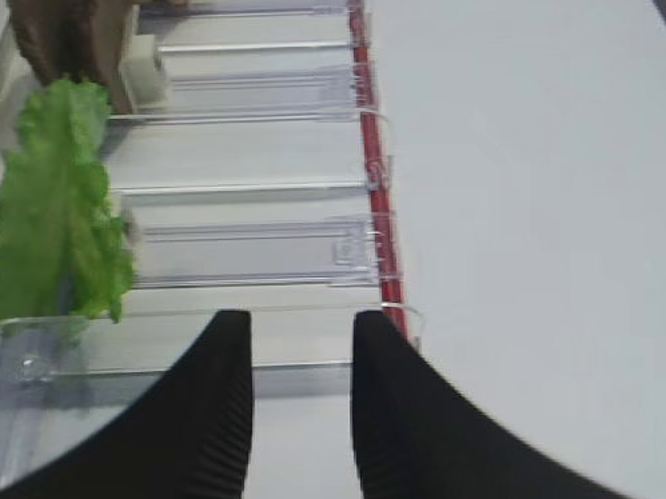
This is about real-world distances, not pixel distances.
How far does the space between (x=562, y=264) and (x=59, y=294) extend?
24.2 centimetres

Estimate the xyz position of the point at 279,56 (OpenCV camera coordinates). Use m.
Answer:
(-0.034, -0.125, 0.413)

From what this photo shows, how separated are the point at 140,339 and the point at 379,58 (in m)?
0.231

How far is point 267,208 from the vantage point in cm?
34.7

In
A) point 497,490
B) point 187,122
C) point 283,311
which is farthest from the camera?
point 187,122

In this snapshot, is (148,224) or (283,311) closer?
(283,311)

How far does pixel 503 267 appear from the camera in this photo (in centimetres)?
32.9

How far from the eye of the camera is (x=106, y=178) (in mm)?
226

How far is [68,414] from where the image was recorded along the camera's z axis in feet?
0.942

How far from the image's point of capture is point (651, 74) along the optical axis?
40.5cm

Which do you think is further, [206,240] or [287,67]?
[287,67]

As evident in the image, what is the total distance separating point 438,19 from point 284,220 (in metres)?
0.192

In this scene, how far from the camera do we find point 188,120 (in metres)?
0.382

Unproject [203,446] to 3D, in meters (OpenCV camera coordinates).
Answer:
(-0.015, 0.022, 0.075)

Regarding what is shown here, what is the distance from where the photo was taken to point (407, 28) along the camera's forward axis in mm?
429

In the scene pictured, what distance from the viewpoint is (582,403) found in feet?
0.959

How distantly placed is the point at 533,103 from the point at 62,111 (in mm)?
270

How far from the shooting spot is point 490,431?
0.079m

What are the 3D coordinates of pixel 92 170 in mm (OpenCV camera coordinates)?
(-85, -28, 227)

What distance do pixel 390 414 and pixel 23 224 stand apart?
19.2 centimetres

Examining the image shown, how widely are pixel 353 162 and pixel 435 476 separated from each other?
1.005ft

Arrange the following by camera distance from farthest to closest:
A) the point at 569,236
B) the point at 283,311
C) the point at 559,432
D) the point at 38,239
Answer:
the point at 569,236, the point at 283,311, the point at 559,432, the point at 38,239

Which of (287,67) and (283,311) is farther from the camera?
(287,67)
